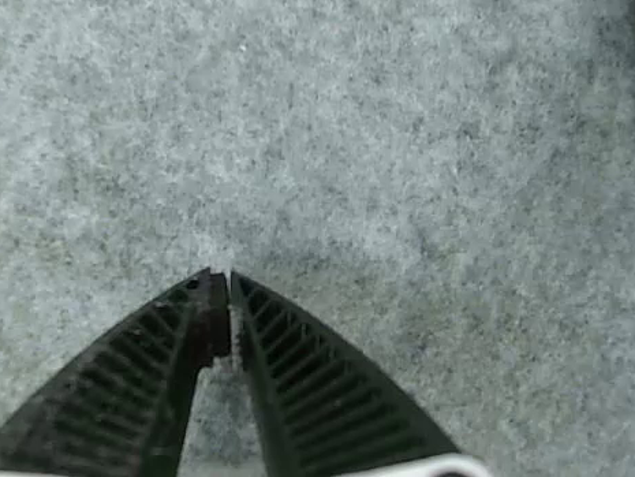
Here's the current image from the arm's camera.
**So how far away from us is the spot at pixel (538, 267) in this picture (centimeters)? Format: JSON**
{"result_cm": 15.2}

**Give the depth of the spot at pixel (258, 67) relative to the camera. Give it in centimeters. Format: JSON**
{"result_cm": 13.6}

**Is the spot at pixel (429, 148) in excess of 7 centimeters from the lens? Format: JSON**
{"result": true}

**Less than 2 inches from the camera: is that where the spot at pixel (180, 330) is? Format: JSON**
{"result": false}

